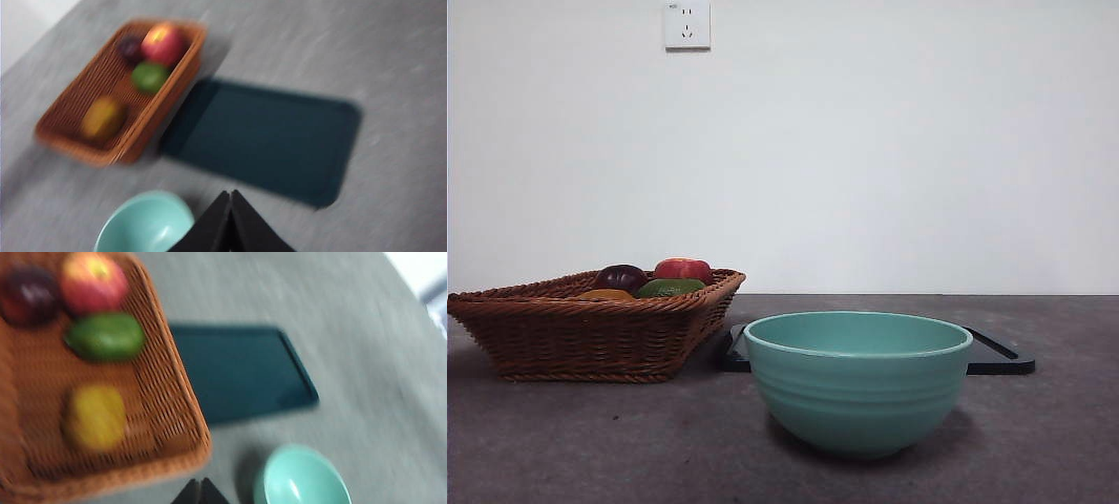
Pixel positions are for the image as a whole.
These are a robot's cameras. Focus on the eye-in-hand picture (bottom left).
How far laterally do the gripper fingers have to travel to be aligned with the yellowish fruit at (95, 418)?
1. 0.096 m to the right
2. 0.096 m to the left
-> 2. 0.096 m to the left
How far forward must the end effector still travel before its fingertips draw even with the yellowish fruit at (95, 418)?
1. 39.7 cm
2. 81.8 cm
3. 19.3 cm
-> 3. 19.3 cm
